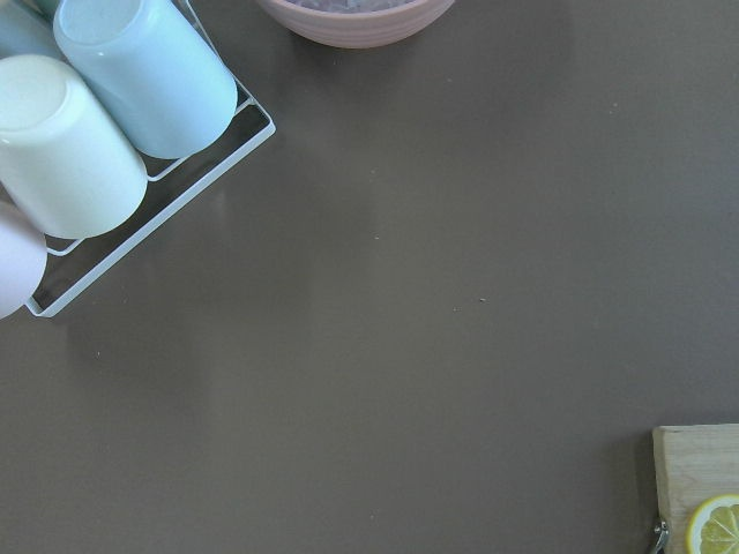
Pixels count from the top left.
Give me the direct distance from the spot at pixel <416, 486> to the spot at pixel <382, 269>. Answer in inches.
6.2 in.
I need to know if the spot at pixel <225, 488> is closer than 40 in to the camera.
Yes.
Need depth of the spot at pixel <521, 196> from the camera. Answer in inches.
15.9 in.
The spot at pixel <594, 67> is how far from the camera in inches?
16.4 in.
